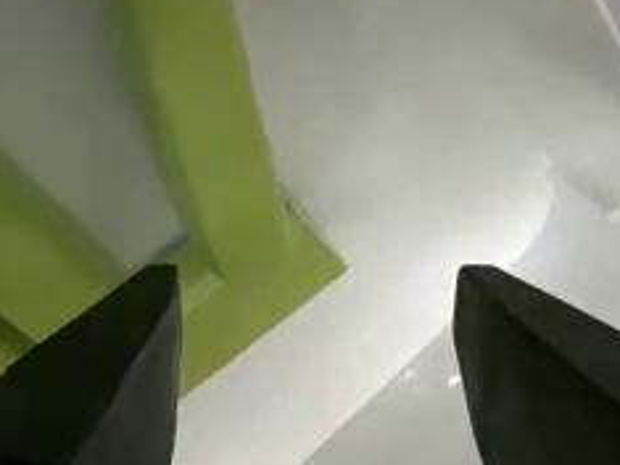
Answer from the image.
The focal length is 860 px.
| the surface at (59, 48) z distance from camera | 14.1 cm. |
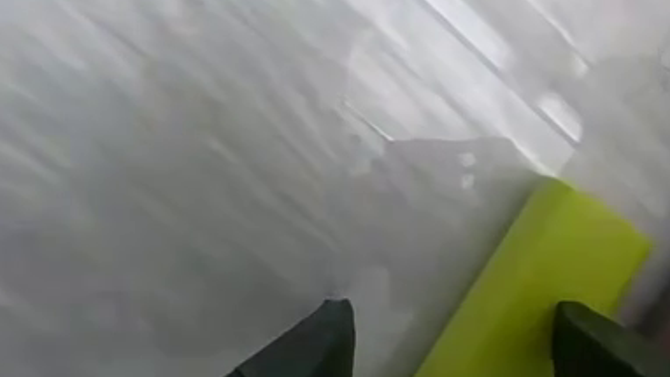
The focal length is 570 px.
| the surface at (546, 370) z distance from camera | 10.5 cm. |
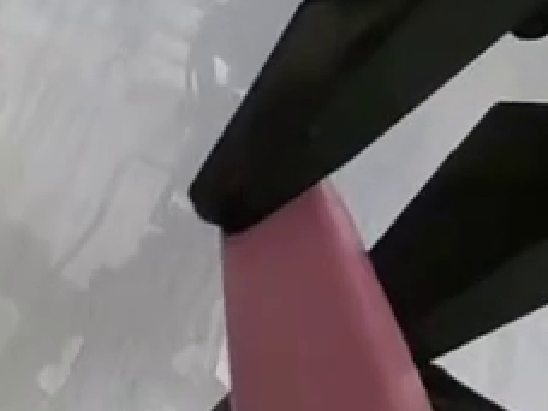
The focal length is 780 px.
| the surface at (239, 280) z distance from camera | 8.7 cm. |
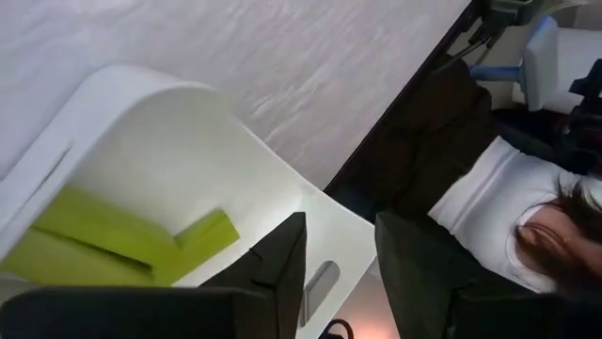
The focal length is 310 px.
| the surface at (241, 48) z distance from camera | 18.2 cm. |
